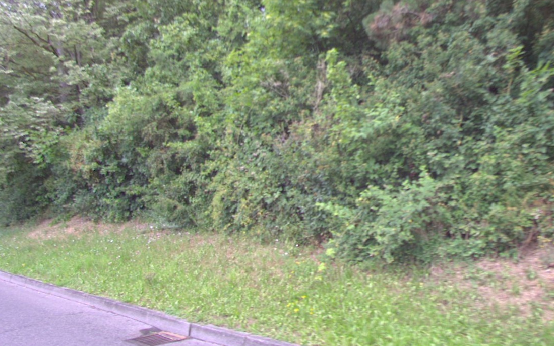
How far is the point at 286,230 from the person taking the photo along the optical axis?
7864mm

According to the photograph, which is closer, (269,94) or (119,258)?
(269,94)

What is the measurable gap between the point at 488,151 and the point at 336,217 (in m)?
2.33

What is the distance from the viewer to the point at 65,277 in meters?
8.85

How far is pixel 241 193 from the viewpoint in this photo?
942cm

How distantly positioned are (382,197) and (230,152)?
151 inches

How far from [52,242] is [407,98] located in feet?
32.6

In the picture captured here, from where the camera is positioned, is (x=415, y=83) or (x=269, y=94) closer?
(x=415, y=83)

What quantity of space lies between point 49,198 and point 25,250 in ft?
24.9

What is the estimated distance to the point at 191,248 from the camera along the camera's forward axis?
884 centimetres

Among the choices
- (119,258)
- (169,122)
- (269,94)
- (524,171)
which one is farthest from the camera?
(169,122)

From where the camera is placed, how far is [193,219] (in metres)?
11.1

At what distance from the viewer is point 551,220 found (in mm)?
5540

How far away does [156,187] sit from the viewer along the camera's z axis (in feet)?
40.3

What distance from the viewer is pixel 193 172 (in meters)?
11.3

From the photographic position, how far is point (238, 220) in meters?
9.74

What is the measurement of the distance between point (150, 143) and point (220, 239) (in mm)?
4071

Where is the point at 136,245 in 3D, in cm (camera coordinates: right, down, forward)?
(-283, 143, 1032)

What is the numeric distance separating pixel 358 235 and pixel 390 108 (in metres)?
1.72

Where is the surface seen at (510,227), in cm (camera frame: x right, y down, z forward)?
(271, 61, 563)

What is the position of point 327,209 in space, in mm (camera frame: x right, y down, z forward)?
(772, 540, 7605)

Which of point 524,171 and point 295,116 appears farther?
point 295,116

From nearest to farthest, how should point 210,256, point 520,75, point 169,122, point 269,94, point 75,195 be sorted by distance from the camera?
point 520,75 < point 210,256 < point 269,94 < point 169,122 < point 75,195
